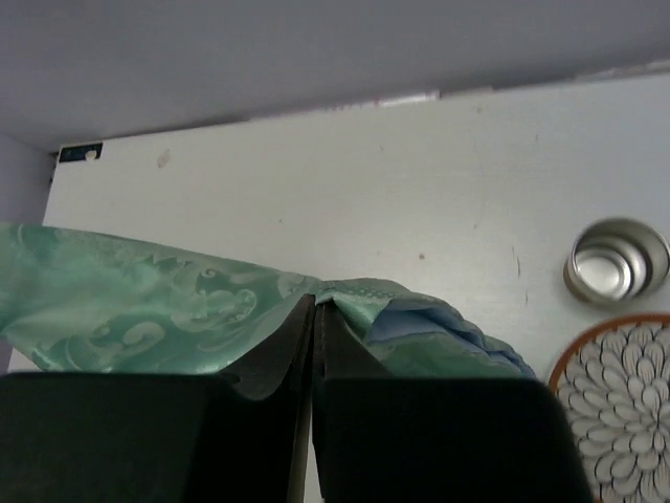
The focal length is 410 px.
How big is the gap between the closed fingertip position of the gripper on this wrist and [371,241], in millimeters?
389

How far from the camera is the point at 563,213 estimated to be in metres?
0.463

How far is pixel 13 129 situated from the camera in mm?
741

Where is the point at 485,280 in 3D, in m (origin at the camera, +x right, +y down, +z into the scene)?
(0.174, 0.026, 0.474)

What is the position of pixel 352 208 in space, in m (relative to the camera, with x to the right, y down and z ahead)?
(0.023, -0.067, 0.553)

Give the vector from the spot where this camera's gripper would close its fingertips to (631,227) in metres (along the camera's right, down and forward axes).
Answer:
(0.275, -0.044, 0.218)

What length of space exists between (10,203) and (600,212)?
37.89 inches

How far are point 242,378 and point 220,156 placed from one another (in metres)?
0.627

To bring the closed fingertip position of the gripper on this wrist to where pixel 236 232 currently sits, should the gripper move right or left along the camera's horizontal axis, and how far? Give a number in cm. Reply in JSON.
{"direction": "left", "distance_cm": 14.0}

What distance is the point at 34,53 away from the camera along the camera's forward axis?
534 millimetres

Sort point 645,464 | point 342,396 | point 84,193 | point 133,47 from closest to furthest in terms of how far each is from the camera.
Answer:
point 342,396 < point 645,464 < point 133,47 < point 84,193

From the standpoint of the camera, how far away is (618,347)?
0.411 metres

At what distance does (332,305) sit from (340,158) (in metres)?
0.473

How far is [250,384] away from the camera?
7.1cm

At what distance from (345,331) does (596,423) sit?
0.426m

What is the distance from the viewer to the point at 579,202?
45.9cm

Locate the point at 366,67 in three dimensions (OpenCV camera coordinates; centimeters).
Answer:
(4.0, -24.2, 52.0)

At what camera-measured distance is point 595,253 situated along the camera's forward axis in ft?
1.356

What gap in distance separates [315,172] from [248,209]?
4.51 inches

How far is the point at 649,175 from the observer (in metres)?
0.442

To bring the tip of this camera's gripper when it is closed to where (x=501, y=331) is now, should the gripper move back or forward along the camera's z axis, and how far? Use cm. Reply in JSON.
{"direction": "forward", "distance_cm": 30.7}

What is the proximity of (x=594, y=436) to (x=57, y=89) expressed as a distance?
83.2 cm

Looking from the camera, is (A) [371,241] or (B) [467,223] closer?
(B) [467,223]

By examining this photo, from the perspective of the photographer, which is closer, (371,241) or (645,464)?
(645,464)

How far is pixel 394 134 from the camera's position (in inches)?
21.92

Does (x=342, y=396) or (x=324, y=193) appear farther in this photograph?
(x=324, y=193)

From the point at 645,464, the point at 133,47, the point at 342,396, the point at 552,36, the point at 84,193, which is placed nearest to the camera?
the point at 342,396
